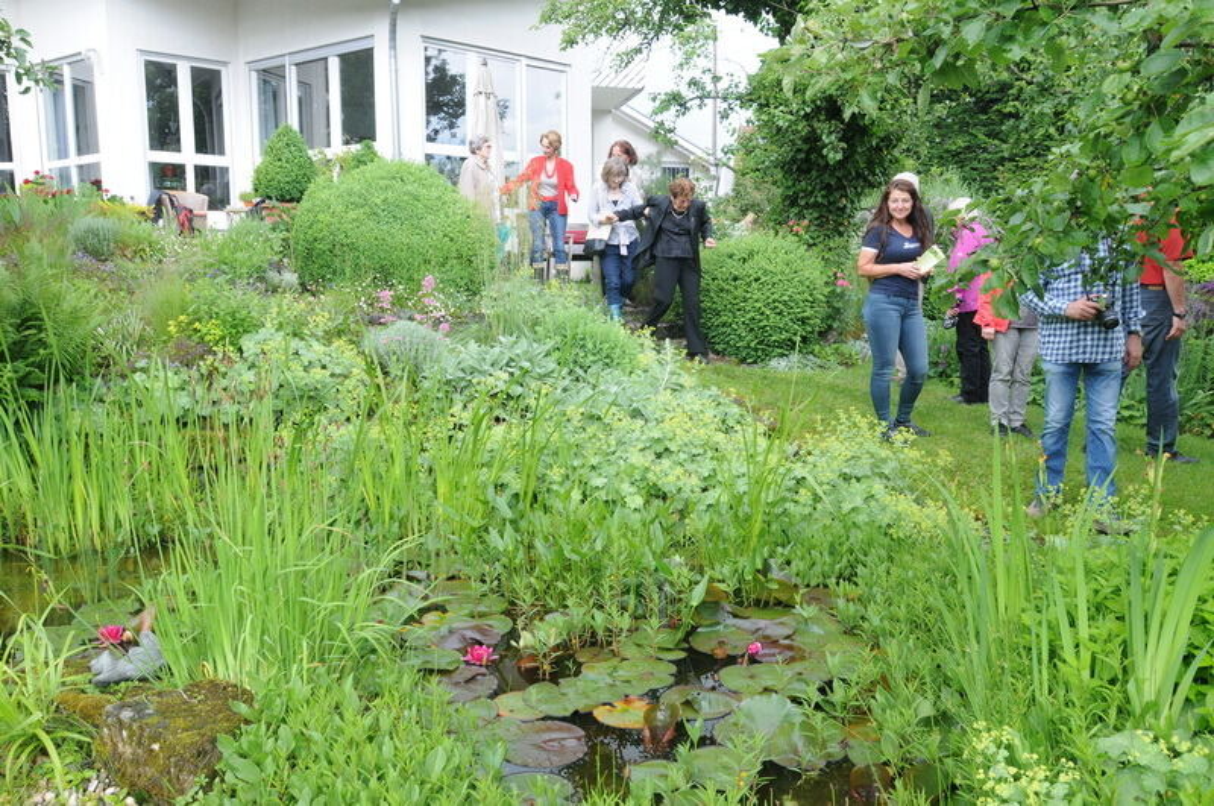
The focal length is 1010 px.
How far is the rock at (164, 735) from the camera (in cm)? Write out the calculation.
Edges: (98, 724), (243, 724)
Physical size ≈ 30.4 cm
Apparent size = 243 - 98 = 145 px
Distance = focal length · physical size / apparent size = 1010 · 30.4 / 145 = 211.8 cm
